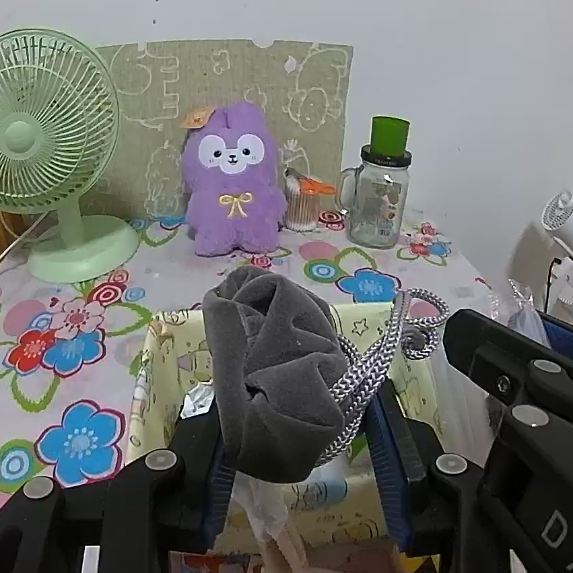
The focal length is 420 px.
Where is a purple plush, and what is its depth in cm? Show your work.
Location: (228, 159)
Edges: (187, 184), (275, 174)
Apparent size = sqrt((275 - 187)^2 + (184 - 174)^2) = 89 px
Physical size ≈ 12.3 cm
Depth = focal length * physical size / apparent size = 420 * 12.3 / 89 = 58.0 cm
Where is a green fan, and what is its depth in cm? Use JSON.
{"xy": [29, 110], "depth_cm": 32.9}
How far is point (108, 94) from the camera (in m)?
0.38
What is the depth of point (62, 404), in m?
0.33
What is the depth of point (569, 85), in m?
0.66
